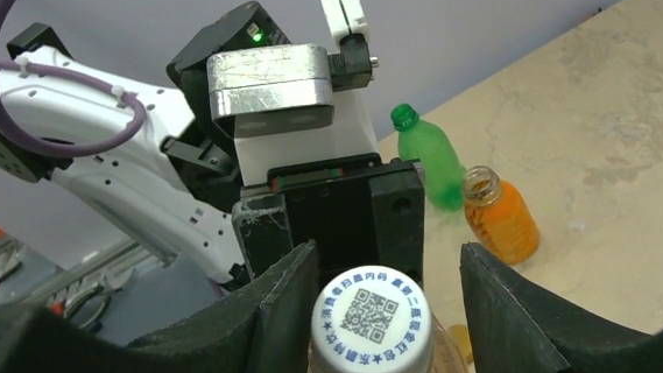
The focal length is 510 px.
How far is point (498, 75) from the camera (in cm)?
80.9
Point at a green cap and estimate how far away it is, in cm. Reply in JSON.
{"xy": [404, 117], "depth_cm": 57.4}
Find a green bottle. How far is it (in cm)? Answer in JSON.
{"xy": [424, 145], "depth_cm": 58.6}
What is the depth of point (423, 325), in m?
0.118
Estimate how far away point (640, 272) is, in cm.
48.5
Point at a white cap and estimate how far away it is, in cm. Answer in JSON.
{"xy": [369, 321], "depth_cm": 11.9}
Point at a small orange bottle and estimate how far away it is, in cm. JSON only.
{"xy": [496, 212], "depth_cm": 50.6}
